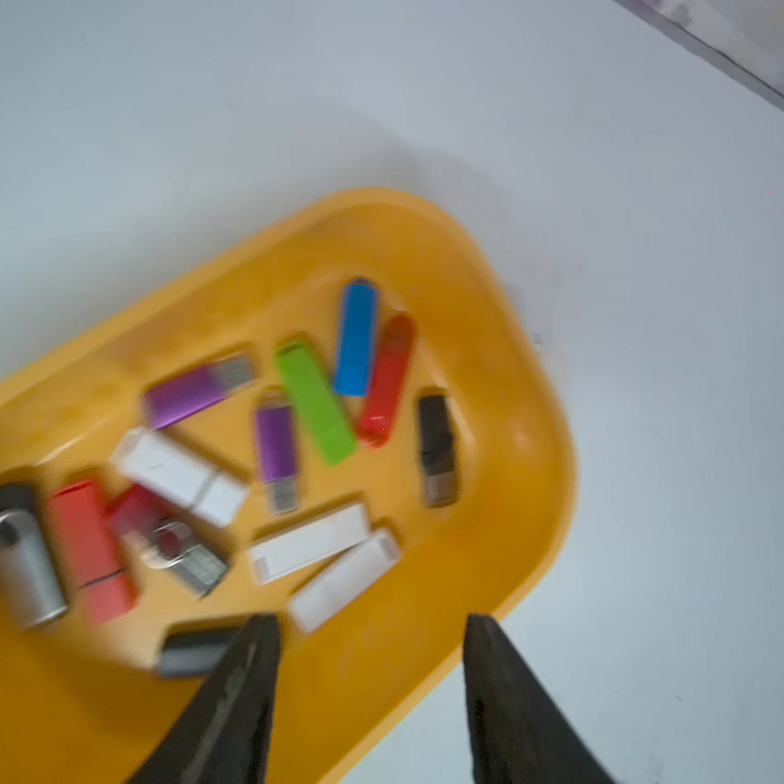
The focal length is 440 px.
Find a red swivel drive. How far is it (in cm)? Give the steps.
Pixel: (377, 417)
Edges: (369, 445), (404, 313)
Size in pixels = √((404 − 369)² + (445 − 313)²) = 137 px
True size ≈ 6.4 cm
Depth = focal length × true size ÷ size in pixels = 440 × 6.4 ÷ 137 = 20.6 cm
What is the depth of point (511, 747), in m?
0.061
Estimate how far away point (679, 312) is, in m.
0.292
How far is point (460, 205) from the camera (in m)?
0.242
